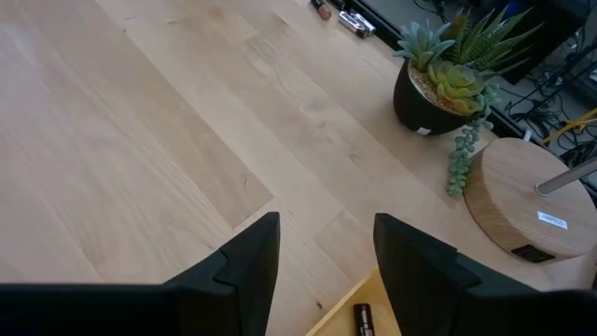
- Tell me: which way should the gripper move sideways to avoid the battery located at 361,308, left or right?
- Left
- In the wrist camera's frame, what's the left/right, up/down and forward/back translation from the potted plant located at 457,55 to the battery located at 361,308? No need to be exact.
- 12 centimetres left / 23 centimetres down / 9 centimetres back
